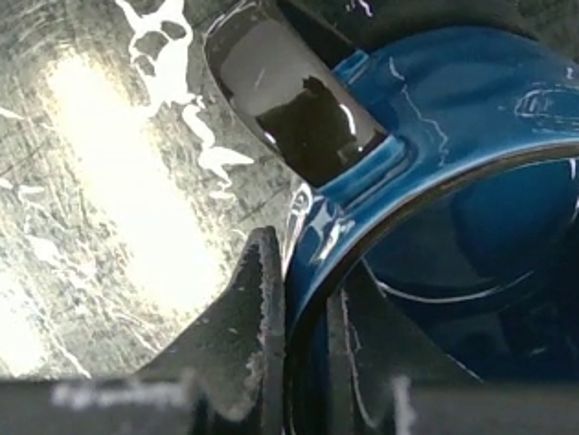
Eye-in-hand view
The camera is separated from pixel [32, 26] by 17.4 cm.
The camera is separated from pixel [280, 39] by 10.7 cm.
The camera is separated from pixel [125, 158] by 19.1 cm.
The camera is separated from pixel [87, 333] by 21.9 cm.
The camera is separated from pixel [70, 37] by 17.5 cm.
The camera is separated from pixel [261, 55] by 10.7 cm.
